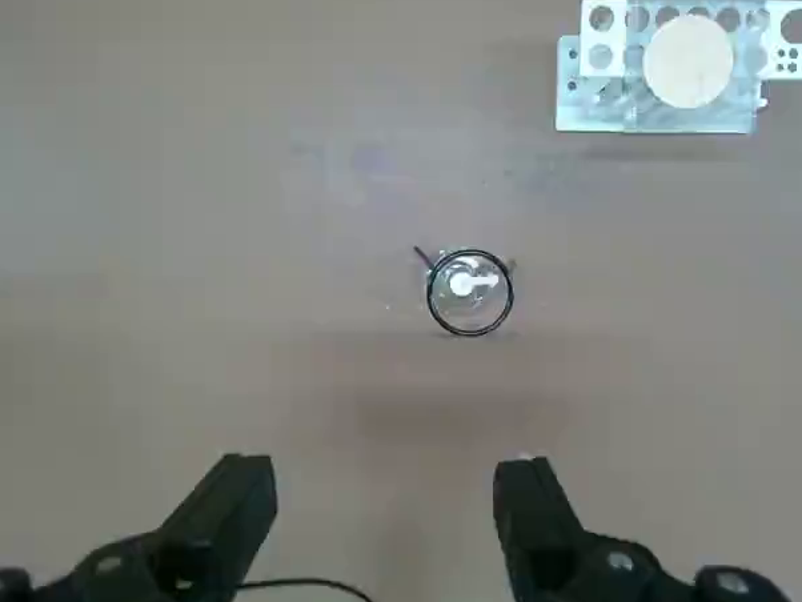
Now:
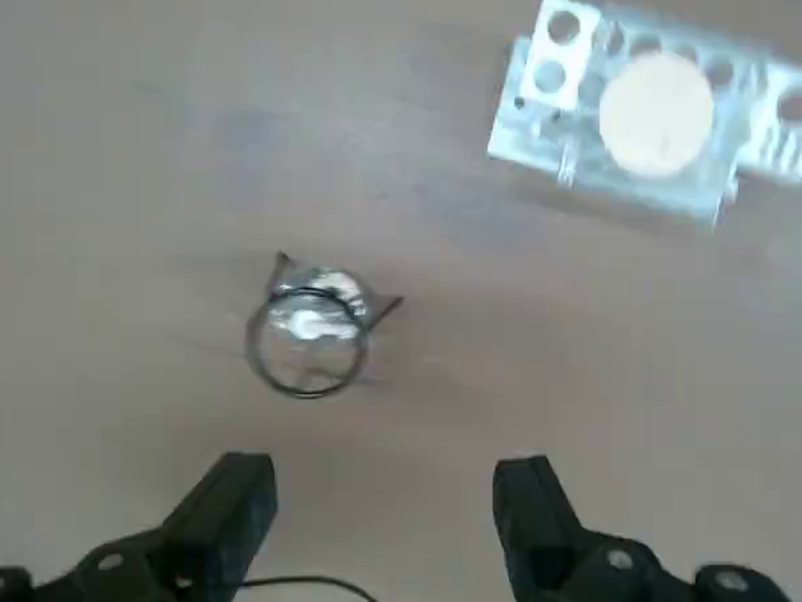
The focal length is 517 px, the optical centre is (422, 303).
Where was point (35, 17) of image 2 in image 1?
[209, 119]
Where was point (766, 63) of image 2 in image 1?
[764, 3]
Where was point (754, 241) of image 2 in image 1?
[793, 145]
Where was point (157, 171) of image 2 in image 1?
[311, 206]
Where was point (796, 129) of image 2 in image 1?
[801, 43]
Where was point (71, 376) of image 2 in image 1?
[273, 381]
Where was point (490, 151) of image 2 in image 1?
[558, 127]
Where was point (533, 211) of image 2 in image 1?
[603, 166]
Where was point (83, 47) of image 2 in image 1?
[243, 130]
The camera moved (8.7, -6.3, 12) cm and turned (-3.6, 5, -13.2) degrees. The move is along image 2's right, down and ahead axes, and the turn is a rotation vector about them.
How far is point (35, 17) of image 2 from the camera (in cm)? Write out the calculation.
Match in image 1: (209, 119)
Lens distortion: small
With the camera's turn undone = (209, 119) rotated by (3.6, -5, 13.2) degrees = (203, 21)
Disparity in x = 203 - 35 = 168 px
Pixels from centre = 203 - 422 = -219 px
Depth = (focal length × move right - pixels from centre × move ahead) / disparity = (517 × 8.7 - (-219) × 12) / 168 = (4497.9 - (-2628)) / 168 = 7125.9 / 168 = 42.4 cm
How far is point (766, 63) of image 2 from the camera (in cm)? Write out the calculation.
Match in image 1: (764, 3)
Lens distortion: small
With the camera's turn undone = (764, 3) rotated by (3.6, -5, 13.2) degrees = (773, 58)
Disparity in x = 773 - 766 = 7 px, too small to triangulate
Estimated depth ≈ 36.3 cm
